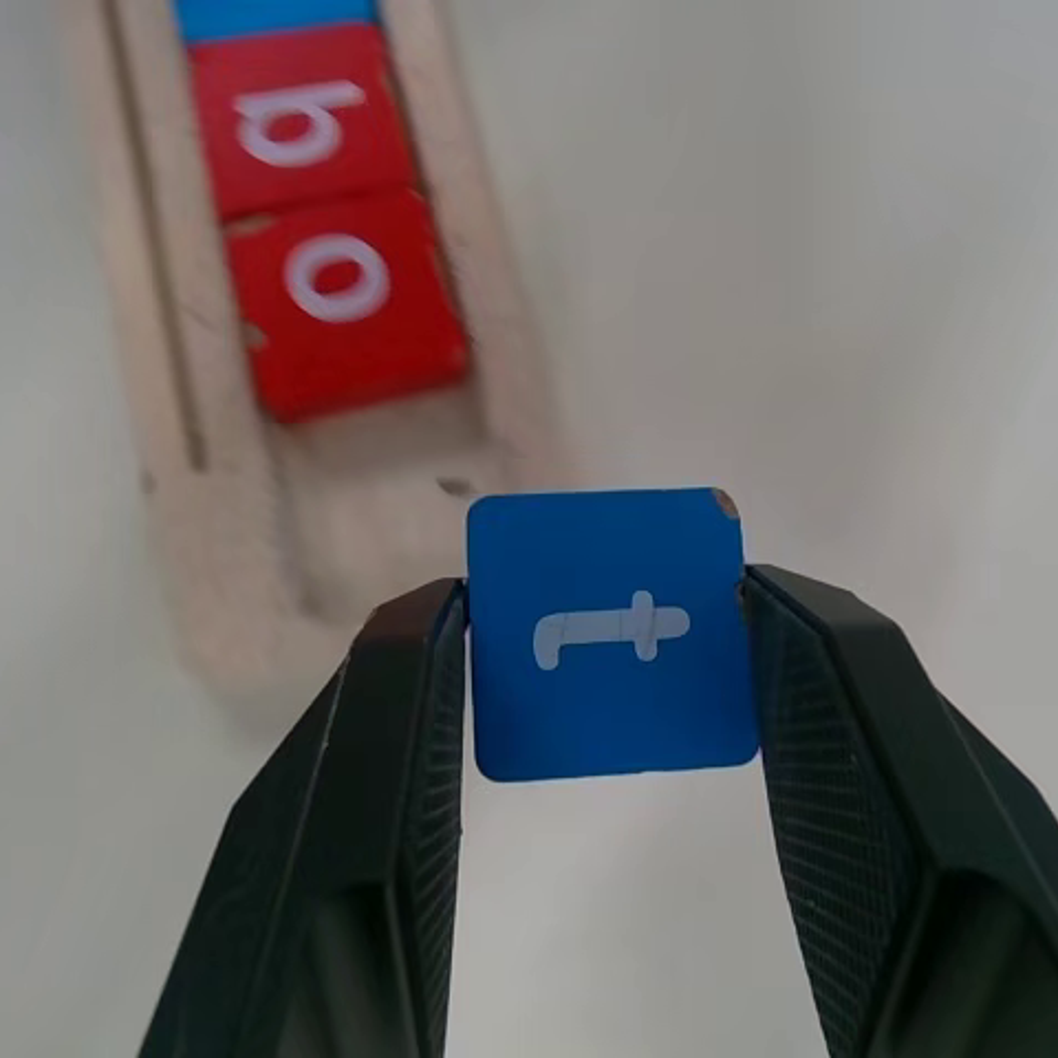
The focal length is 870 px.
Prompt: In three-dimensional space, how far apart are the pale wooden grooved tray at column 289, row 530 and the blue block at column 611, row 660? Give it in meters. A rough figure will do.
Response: About 0.06 m apart.

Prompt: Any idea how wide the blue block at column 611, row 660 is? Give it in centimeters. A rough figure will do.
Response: 3 cm or so.

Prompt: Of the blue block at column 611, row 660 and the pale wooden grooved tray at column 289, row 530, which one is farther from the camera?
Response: I think the pale wooden grooved tray.

